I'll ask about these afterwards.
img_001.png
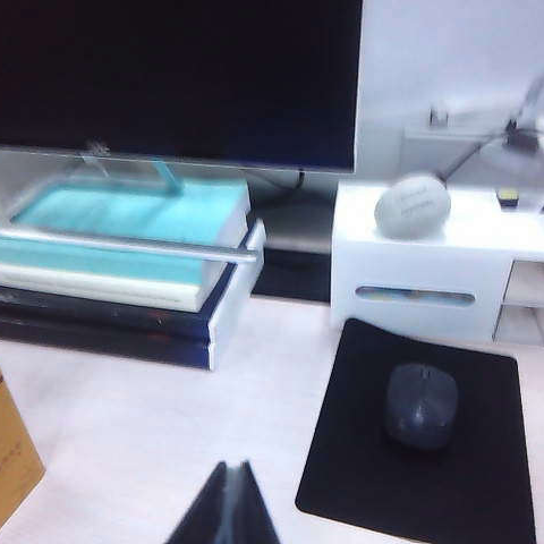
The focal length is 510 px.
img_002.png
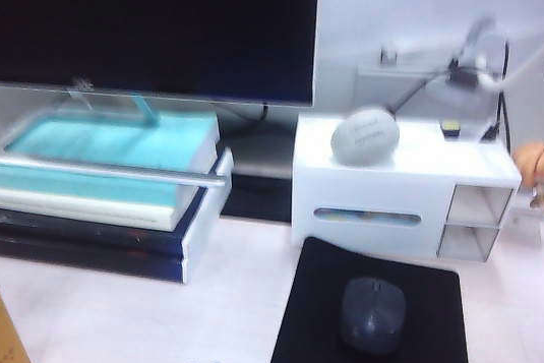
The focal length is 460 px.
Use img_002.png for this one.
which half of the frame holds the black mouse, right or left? right
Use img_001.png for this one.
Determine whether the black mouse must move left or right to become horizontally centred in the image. left
